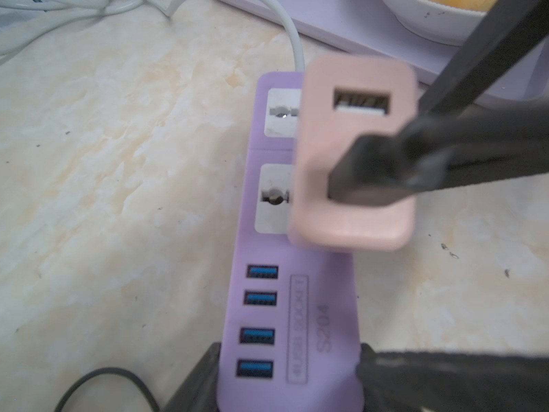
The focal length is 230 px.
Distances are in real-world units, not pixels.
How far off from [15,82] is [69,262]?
194 millimetres

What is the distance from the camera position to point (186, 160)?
172 mm

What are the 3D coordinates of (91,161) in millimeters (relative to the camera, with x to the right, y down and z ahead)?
(-136, -31, 173)

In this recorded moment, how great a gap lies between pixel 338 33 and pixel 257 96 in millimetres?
183

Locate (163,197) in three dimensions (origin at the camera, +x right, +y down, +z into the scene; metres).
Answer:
(-0.076, -0.005, 0.158)

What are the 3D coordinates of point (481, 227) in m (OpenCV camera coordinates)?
(0.131, 0.013, 0.144)

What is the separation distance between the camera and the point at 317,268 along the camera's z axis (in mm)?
81

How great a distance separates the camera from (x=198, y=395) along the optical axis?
0.063m

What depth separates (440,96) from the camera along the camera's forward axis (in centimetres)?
6.6

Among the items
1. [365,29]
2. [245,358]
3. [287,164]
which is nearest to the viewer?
[245,358]

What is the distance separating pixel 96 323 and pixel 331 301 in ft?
0.416

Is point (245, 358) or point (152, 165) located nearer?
point (245, 358)

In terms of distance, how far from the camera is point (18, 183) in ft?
0.541

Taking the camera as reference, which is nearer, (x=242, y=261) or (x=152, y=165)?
(x=242, y=261)

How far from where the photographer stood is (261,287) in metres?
0.080

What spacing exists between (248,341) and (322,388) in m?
0.026

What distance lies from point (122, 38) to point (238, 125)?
0.177m

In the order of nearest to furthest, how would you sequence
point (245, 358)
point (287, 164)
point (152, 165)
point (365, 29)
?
point (245, 358), point (287, 164), point (152, 165), point (365, 29)

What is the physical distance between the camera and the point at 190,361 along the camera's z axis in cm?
11.5

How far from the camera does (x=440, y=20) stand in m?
0.179

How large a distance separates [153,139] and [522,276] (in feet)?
0.845

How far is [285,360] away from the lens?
0.071m

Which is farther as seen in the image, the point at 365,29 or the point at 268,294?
the point at 365,29
